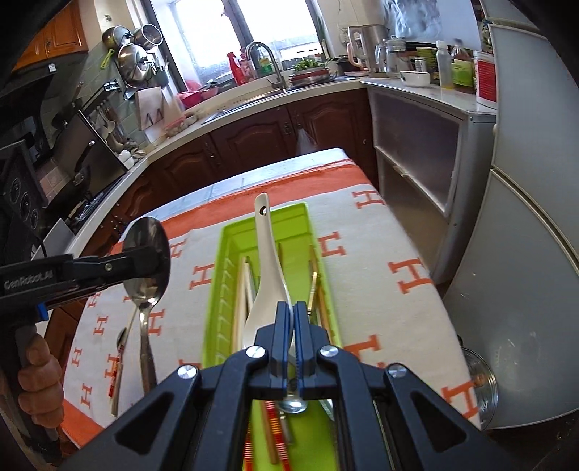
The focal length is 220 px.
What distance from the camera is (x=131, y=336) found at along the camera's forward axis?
0.844 ft

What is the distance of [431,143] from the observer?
48.6cm

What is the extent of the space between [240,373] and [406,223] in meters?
0.966

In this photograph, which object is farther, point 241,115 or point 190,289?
point 241,115

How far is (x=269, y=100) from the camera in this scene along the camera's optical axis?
0.779m

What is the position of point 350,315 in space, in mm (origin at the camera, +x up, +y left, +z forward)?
(-64, -60, 206)

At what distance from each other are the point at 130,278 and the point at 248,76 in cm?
152.2

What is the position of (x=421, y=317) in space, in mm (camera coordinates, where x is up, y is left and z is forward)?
(-65, -126, 179)

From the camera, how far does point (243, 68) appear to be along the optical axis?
105.5cm

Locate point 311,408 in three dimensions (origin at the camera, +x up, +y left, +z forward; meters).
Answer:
(-0.132, -0.018, 0.150)

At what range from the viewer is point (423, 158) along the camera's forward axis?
557 mm

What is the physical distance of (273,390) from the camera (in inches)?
2.57

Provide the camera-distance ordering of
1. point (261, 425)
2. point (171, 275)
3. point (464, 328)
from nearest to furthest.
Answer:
1. point (261, 425)
2. point (171, 275)
3. point (464, 328)

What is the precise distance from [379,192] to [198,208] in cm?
97.7

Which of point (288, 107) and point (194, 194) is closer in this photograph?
point (194, 194)

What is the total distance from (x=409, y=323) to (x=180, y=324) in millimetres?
267

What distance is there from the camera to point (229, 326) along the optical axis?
0.219m

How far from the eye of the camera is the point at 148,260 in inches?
5.23

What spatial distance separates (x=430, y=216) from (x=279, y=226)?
0.597m

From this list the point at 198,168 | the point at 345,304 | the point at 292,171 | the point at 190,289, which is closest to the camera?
the point at 345,304

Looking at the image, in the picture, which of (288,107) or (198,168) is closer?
(288,107)

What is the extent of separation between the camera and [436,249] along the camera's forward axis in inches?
25.58

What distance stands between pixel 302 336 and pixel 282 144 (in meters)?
0.993
